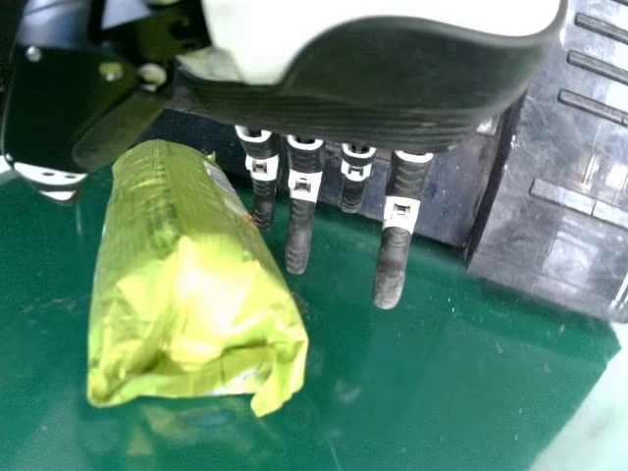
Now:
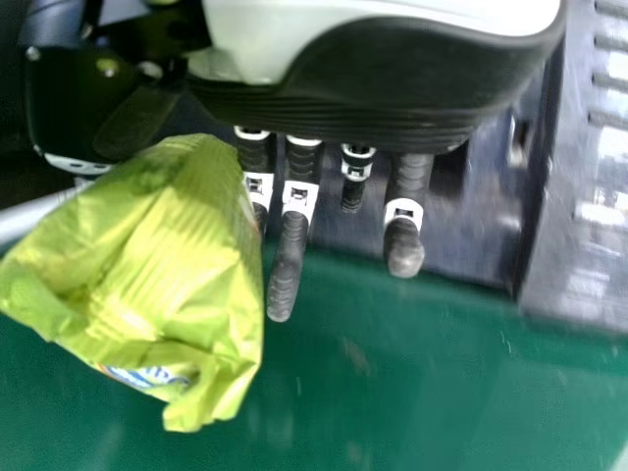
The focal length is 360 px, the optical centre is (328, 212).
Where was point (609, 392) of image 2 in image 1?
[541, 368]
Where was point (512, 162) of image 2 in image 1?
[481, 128]
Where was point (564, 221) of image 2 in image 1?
[521, 195]
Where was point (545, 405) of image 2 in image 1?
[471, 371]
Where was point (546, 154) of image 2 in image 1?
[512, 128]
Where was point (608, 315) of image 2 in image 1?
[555, 293]
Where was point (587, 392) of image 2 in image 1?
[518, 364]
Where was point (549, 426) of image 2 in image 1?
[470, 392]
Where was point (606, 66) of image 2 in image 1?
[586, 49]
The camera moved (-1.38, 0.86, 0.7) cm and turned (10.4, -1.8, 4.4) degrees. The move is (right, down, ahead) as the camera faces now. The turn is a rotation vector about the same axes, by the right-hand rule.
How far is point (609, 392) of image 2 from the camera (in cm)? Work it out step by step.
Match in image 1: (541, 368)
Lens distortion: too large to triangulate
Depth ≈ 10.7 cm
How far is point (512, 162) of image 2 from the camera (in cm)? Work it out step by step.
Match in image 1: (481, 128)
Lens distortion: too large to triangulate
Depth ≈ 17.4 cm
